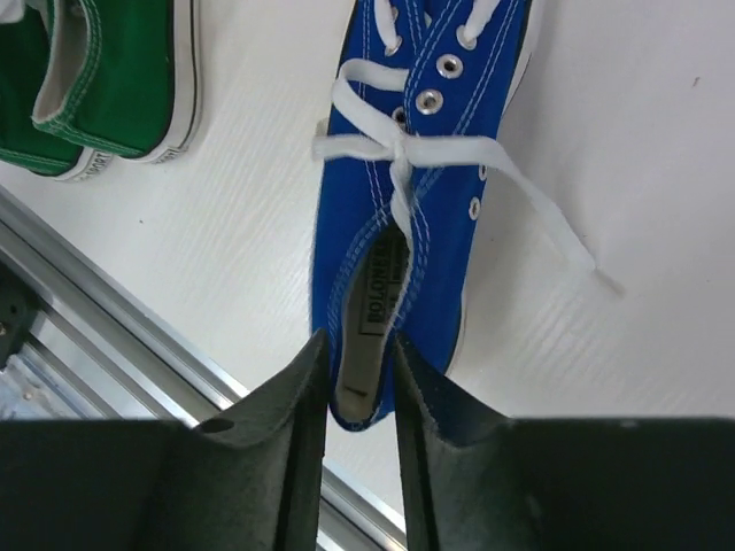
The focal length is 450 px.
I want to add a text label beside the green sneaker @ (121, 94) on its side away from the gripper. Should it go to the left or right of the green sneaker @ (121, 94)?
left
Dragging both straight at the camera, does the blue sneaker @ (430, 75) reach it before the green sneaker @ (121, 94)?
yes
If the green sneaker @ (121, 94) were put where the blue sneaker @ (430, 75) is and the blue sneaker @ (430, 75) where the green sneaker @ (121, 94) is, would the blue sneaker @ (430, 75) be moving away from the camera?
yes
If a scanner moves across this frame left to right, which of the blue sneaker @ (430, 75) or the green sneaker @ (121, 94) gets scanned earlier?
the green sneaker
